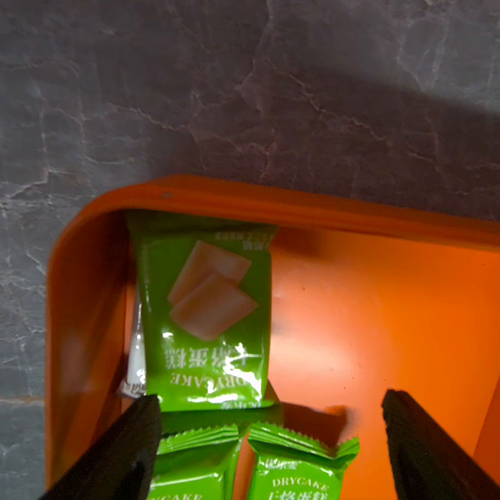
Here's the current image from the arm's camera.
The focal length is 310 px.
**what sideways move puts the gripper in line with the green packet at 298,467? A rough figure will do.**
right by 1 centimetre

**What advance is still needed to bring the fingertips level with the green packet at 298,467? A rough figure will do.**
2 centimetres

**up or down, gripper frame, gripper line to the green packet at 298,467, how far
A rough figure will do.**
down by 6 centimetres

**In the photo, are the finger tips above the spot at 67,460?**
yes

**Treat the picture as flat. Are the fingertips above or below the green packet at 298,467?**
above

